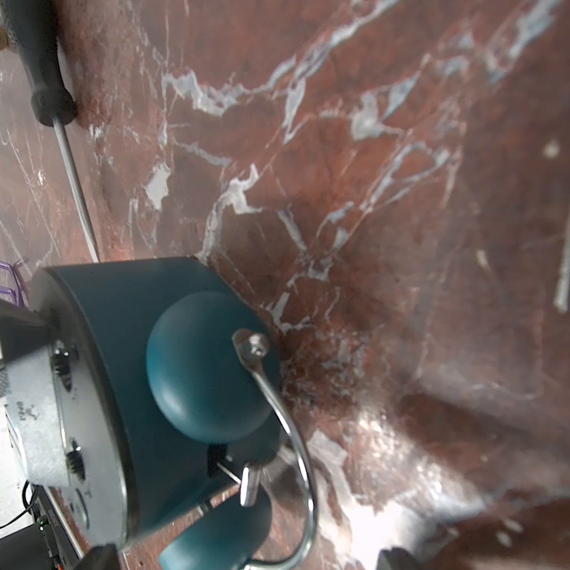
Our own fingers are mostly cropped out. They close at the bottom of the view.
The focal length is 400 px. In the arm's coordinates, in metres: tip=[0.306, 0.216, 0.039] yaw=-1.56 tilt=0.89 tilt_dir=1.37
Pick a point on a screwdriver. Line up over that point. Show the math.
Screwdriver: pixel (32, 31)
Spot straight below the gripper: (307, 520)
Error right in the picture ≈ -0.186 m
Error up in the picture ≈ 0.153 m
Picture right, in the arm's axes = (cos(yaw), sin(yaw)) = (cos(-1.56), sin(-1.56)) = (0.011, -1.000)
Picture up, in the arm's axes = (-sin(yaw), cos(yaw)) = (1.000, 0.011)
Move = error right * picture right + error up * picture up = -0.186 * (0.011, -1.000) + 0.153 * (1.000, 0.011) = (0.151, 0.188) m
Target = tip + move = (0.306, 0.216) + (0.151, 0.188) = (0.457, 0.404) m
Length of the move = sqrt(0.151^2 + 0.188^2) = 0.241 m
Lined up already (within 0.02 m)? 0.241 >= 0.02, so no
